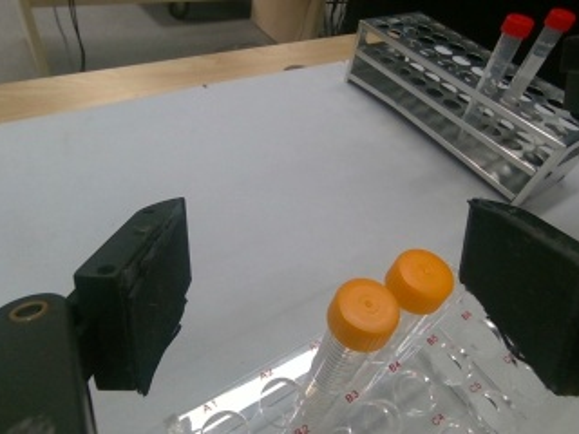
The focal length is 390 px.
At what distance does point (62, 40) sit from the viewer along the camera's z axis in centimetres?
174.5

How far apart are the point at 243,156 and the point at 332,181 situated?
82 mm

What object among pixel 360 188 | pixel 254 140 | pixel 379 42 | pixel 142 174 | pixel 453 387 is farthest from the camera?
pixel 379 42

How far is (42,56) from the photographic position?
1378 mm

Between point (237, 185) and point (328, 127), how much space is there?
13.3 centimetres

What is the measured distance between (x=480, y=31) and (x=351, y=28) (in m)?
0.571

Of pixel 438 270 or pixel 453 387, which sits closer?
pixel 438 270

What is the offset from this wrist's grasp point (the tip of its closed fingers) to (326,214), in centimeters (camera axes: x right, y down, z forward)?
(2.1, -1.0, 20.5)

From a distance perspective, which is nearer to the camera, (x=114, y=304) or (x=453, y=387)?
(x=114, y=304)

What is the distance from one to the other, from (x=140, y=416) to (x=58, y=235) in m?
0.136

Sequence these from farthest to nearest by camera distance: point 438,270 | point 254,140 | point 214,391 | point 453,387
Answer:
point 254,140, point 214,391, point 453,387, point 438,270

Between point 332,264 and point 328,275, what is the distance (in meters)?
0.010

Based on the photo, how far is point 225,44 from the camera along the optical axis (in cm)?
203.5

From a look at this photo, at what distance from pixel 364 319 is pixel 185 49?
206.6cm

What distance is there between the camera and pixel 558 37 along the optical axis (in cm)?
35.1

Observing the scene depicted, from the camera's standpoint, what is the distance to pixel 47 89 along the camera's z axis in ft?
1.327

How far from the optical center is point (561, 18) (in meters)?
0.342

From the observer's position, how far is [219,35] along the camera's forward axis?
2.093 meters

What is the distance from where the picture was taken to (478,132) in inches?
14.36

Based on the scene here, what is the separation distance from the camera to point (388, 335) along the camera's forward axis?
0.119 metres

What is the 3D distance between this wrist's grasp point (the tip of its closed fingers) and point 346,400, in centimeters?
7.5

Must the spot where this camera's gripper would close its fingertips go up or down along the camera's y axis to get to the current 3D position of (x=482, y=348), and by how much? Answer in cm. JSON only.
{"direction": "down", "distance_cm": 5.1}

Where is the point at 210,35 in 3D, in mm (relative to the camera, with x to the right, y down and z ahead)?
(-419, -968, 2076)

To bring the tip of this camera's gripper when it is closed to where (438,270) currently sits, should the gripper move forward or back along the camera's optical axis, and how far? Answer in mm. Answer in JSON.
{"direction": "forward", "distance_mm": 21}

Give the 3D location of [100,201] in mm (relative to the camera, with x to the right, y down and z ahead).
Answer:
(-140, -11, 288)

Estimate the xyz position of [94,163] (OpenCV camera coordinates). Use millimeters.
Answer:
(-157, -43, 315)

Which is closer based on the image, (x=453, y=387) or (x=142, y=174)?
(x=453, y=387)
